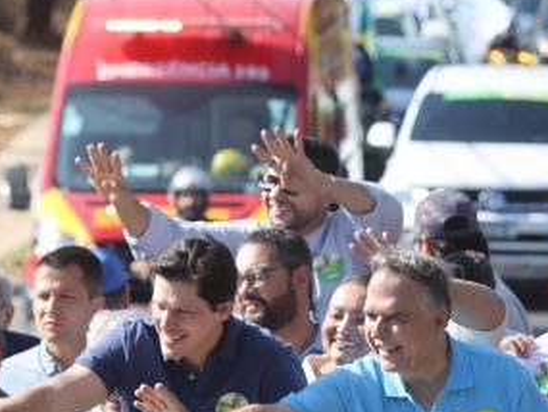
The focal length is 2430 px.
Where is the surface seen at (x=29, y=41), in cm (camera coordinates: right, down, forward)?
(-534, -359, 5335)

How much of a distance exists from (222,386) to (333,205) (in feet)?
10.9

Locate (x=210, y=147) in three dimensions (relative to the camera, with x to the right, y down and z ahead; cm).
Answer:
(-43, -40, 1667)

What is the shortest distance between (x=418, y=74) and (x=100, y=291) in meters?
24.8

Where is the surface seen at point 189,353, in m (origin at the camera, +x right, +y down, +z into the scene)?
(-0.21, 0.36, 5.92)

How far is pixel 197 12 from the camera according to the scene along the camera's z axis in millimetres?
17403

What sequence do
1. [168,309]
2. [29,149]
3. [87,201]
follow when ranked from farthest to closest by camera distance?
[29,149] > [87,201] > [168,309]

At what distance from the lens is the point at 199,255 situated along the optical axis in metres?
5.85

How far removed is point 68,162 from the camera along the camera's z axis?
55.3 ft

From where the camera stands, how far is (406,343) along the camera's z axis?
18.0 ft

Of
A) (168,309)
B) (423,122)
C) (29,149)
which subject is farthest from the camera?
(29,149)

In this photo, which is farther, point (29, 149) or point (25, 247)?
point (29, 149)

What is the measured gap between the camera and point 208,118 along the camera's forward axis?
1687 centimetres

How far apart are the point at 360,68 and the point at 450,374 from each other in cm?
2258

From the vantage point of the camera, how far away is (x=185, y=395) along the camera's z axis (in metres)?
5.95

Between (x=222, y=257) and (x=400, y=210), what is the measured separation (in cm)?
348

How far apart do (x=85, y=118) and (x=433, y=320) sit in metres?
11.7

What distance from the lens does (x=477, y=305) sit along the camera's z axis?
731 centimetres

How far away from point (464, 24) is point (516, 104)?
15.1 metres

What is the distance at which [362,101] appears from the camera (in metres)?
28.0

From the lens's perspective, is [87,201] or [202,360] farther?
[87,201]

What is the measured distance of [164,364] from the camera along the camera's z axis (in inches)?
234

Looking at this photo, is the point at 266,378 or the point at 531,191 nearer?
the point at 266,378
